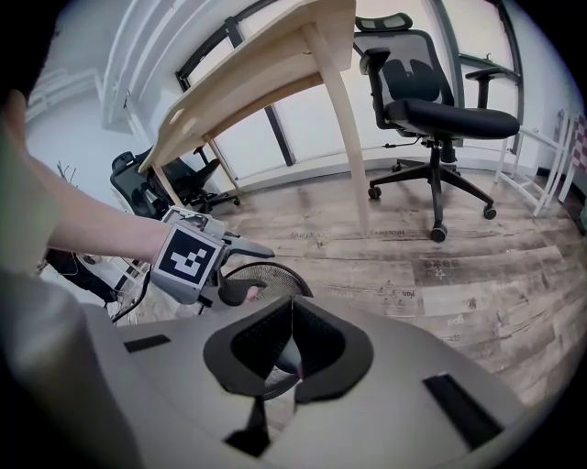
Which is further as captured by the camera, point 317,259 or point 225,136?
point 225,136

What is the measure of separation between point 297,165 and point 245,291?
4.444 feet

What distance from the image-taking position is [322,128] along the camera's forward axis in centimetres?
109.8

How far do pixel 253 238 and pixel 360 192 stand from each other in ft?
2.019

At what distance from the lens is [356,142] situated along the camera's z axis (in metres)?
0.329

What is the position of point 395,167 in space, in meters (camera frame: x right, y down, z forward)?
(0.683, -0.431, 0.761)

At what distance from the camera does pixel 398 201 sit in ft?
1.999

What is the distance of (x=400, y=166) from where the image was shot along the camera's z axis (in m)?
0.741

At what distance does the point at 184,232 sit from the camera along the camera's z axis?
0.367 ft

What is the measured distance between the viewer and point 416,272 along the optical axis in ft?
1.171

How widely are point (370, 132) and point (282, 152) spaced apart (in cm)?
85.6

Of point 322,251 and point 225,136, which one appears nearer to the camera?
point 322,251

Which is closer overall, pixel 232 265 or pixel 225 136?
pixel 232 265

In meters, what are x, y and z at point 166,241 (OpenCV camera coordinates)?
(-0.120, 0.010, 0.103)

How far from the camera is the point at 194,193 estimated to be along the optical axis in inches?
43.91

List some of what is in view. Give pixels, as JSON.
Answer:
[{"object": "light wooden desk", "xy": [274, 65]}, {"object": "black office chair", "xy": [441, 106]}, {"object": "wastebasket", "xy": [282, 274]}]

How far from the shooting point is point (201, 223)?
0.546 feet

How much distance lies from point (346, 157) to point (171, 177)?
5.578 feet
